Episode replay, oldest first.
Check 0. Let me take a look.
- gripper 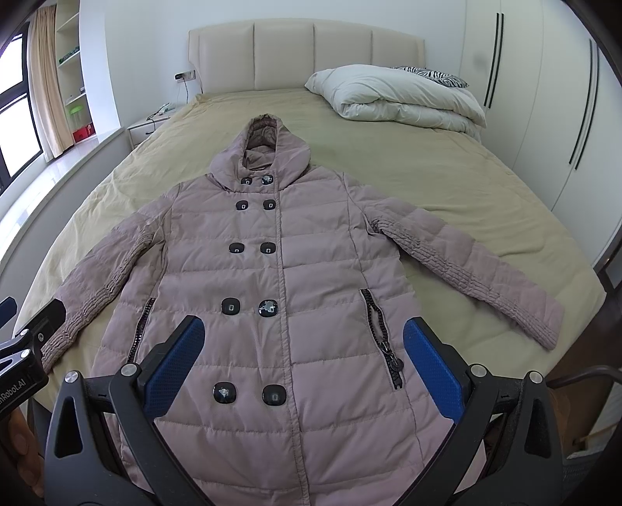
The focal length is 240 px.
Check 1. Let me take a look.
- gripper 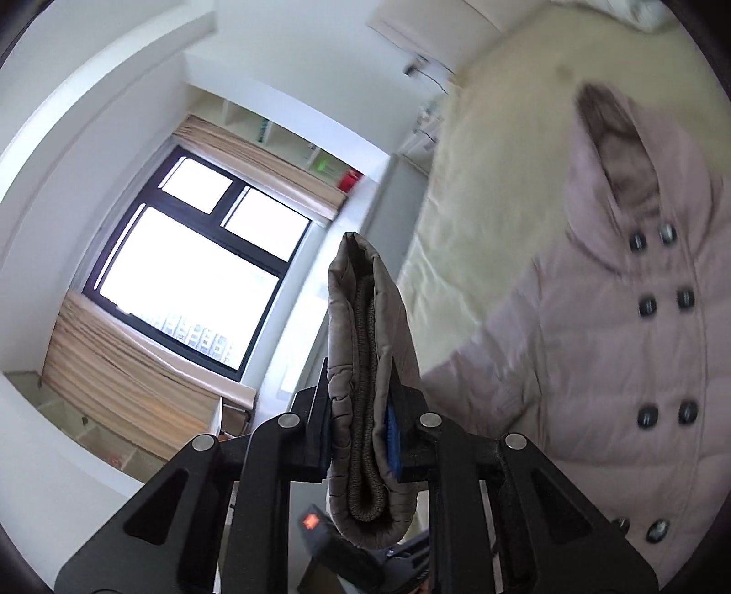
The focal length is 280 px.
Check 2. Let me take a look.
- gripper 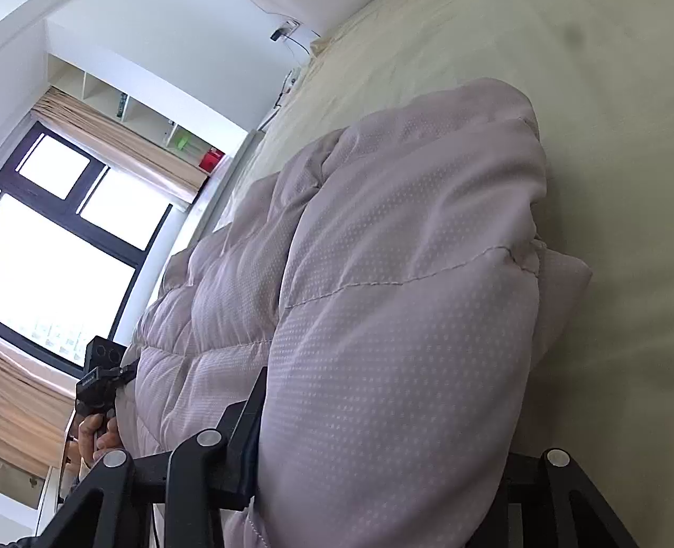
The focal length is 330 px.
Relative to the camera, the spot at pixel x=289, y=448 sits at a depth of 6.9 cm.
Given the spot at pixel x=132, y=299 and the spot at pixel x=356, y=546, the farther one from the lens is the spot at pixel x=132, y=299.
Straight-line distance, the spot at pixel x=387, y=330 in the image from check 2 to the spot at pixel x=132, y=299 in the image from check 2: 268.7 cm.
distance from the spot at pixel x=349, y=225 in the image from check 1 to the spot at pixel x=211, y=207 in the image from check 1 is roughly 150.0 cm
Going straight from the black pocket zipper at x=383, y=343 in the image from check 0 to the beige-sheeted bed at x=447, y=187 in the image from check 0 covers 59.2 cm.
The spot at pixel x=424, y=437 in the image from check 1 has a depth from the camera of 7.2 cm.
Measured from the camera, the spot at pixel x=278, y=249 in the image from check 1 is 263.2 cm away.
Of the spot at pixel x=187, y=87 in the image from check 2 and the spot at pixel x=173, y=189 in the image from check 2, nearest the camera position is the spot at pixel x=187, y=87 in the image from check 2.
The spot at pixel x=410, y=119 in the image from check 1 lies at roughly 185.3 cm from the camera.
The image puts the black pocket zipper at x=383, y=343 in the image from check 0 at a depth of 30.0 cm.
